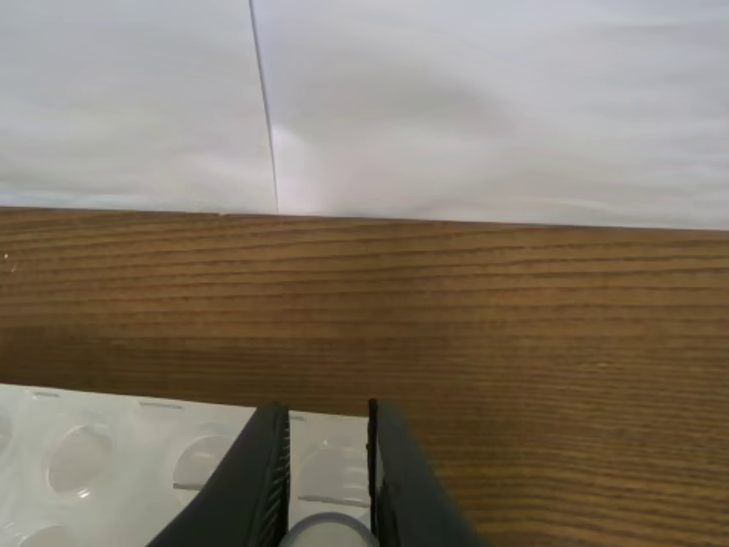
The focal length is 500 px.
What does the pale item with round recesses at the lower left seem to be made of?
White plastic
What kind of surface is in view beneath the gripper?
It is a brown surface with a visible wood grain.
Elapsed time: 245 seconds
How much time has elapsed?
245 seconds
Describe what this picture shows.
A dark two-fingered gripper is over a brown wood-grain surface, with a white tray-like item with round recesses at the lower left and white sheets along the top.
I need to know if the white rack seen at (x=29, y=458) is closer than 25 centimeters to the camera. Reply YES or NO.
YES
